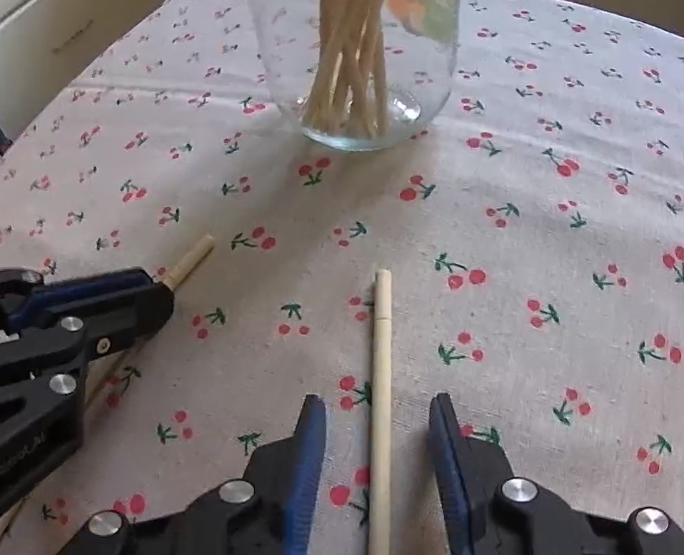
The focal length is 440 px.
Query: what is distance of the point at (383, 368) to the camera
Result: 0.135 metres
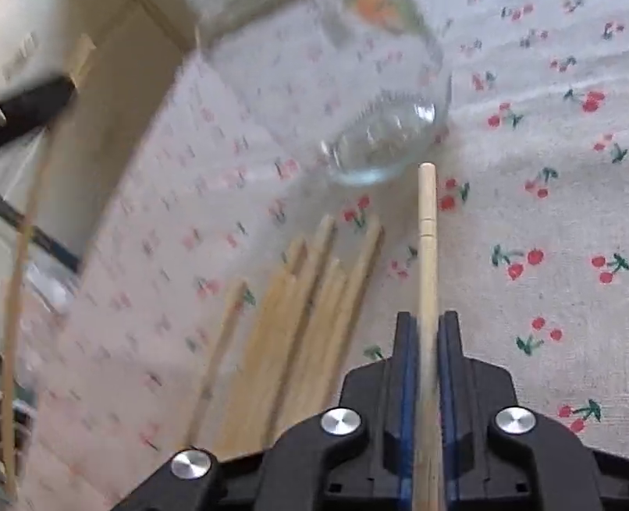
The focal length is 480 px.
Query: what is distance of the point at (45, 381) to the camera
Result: 0.307 metres
